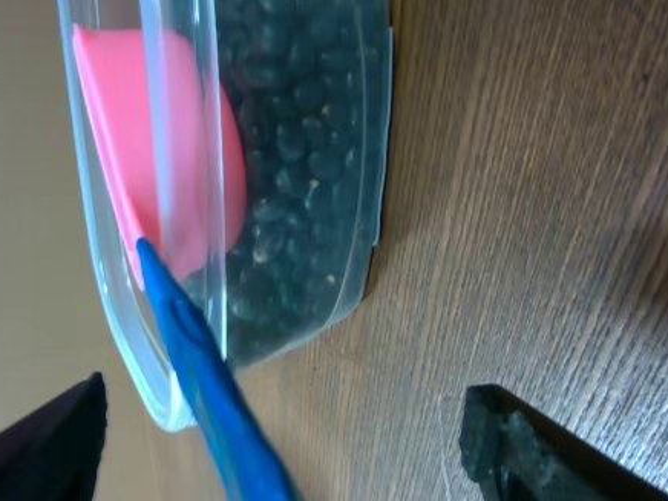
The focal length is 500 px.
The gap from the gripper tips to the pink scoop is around 6.0 centimetres.
